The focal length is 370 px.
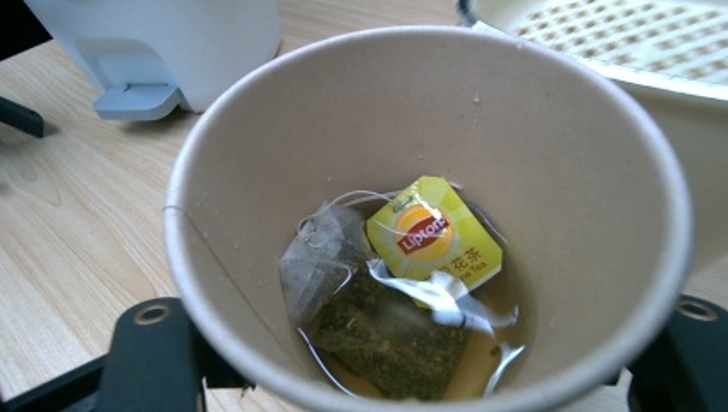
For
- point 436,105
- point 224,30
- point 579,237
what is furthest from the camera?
point 224,30

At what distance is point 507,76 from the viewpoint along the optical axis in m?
0.096

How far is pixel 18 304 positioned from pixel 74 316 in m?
0.043

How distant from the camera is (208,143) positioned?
82mm

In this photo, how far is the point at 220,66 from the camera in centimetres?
31.6

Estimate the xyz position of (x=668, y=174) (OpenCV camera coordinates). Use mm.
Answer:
(54, -6, 65)

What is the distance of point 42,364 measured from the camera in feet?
0.656

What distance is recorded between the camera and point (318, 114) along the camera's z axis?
0.112 meters

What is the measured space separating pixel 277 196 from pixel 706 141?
12.3 centimetres

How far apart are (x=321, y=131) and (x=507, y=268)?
0.270ft

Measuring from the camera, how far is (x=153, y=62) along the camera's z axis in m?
0.300

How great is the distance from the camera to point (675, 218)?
0.060m

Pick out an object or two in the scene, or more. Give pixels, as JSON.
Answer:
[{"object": "wet tea bag", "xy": [378, 318]}]

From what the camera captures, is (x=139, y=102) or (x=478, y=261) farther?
(x=139, y=102)

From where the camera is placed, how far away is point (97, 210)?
0.273 metres

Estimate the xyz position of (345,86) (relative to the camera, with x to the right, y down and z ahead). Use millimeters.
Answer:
(-5, -35, 110)

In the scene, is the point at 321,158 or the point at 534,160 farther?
the point at 321,158

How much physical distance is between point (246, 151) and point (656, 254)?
0.286ft
